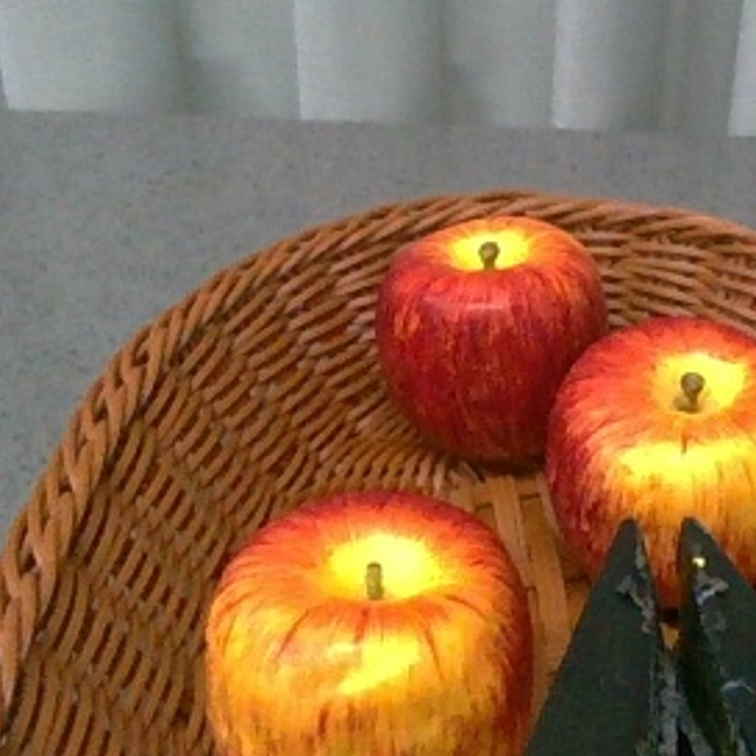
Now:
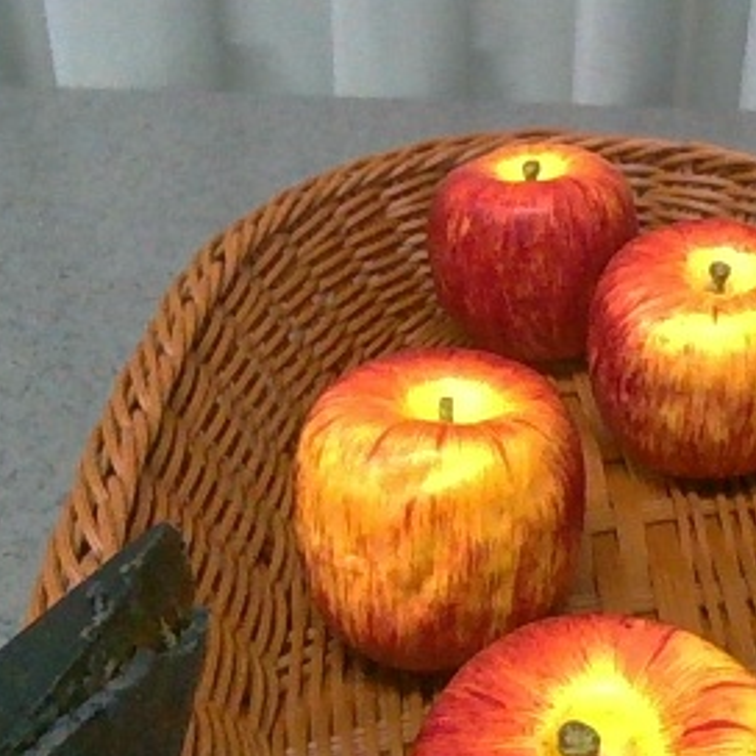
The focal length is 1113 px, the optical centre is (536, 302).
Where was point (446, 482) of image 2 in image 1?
[365, 683]
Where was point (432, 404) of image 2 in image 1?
[358, 570]
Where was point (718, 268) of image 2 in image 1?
[690, 379]
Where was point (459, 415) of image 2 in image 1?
[389, 585]
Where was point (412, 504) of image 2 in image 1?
[327, 709]
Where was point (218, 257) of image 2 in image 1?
[140, 358]
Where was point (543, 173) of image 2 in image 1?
[501, 258]
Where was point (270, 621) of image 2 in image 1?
out of view
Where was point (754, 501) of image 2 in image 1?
hidden
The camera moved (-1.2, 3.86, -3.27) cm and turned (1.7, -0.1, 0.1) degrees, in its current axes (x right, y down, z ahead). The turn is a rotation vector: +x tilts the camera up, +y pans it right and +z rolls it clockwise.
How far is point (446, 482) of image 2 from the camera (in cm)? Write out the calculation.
Same point in image 1: (365, 683)
Lens distortion: small
Without the rotation = (365, 683) rotated by (-1.7, 0.1, -0.1) degrees = (366, 720)
Shift in y = 720 - 482 = 238 px
Pixels from centre = 720 - 302 = 418 px
Depth = (focal length × move down - pixels from centre × move ahead) / shift = (1113 × 3.86 - 418 × (-3.27)) / 238 = (4296.18 - (-1366.86)) / 238 = 5663.04 / 238 = 23.8 cm
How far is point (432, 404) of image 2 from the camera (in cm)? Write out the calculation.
Same point in image 1: (358, 570)
Lens distortion: small
Without the rotation = (358, 570) rotated by (-1.7, 0.1, -0.1) degrees = (359, 605)
Shift in y = 605 - 404 = 201 px
Pixels from centre = 605 - 302 = 303 px
Depth = (focal length × move down - pixels from centre × move ahead) / shift = (1113 × 3.86 - 303 × (-3.27)) / 201 = (4296.18 - (-990.81)) / 201 = 5286.99 / 201 = 26.3 cm
